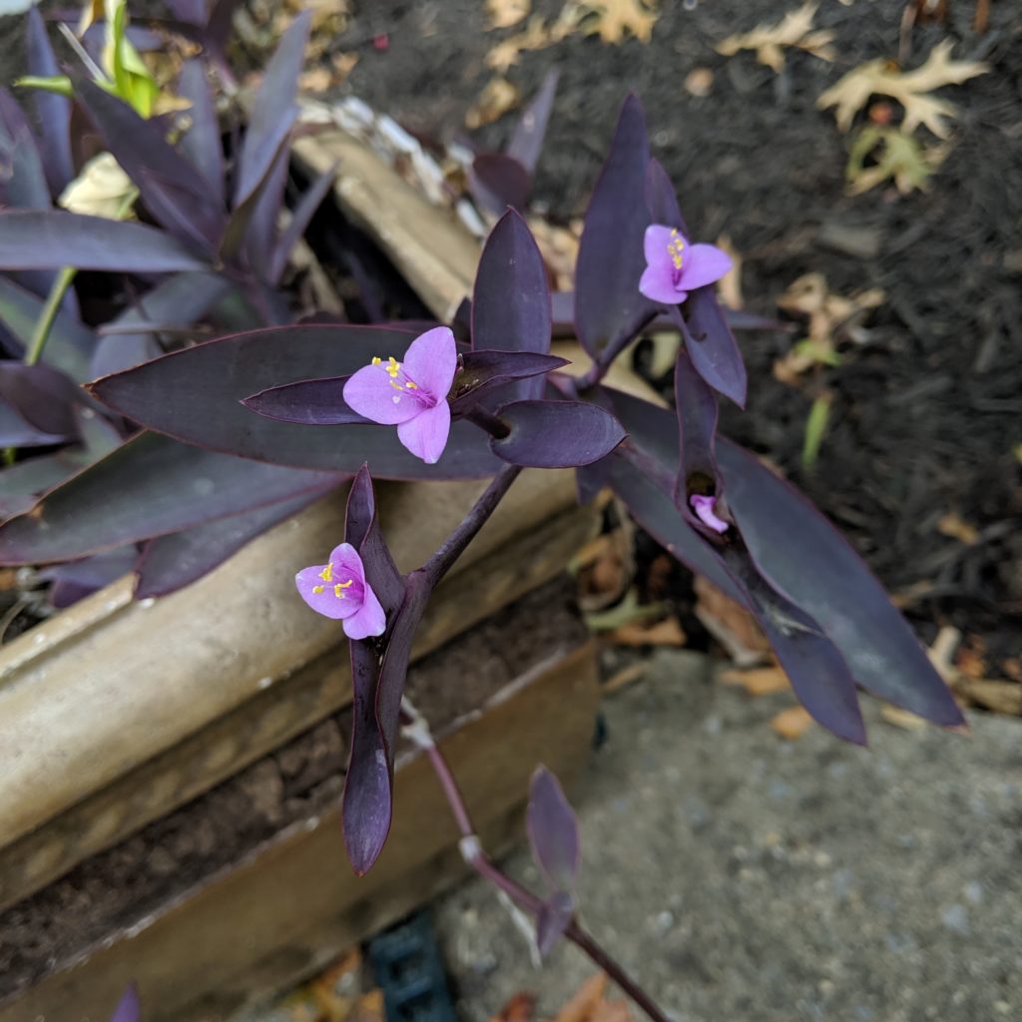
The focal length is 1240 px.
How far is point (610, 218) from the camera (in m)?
0.370
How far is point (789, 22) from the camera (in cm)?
71.9
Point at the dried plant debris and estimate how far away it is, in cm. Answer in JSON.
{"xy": [902, 90], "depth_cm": 65.4}
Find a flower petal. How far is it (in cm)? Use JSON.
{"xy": [379, 397], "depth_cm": 27.3}
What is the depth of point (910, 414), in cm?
61.4
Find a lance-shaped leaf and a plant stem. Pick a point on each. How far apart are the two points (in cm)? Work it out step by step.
Lance-shaped leaf: at (265, 365), depth ≈ 32.8 cm
Plant stem: at (469, 525), depth ≈ 30.9 cm
Gap across the image ≈ 6.9 cm
Depth gap = 32.8 − 30.9 = 1.9 cm
Distance = √(gap across the image² + depth gap²) = √(6.9² + 1.9²) = 7.2 cm
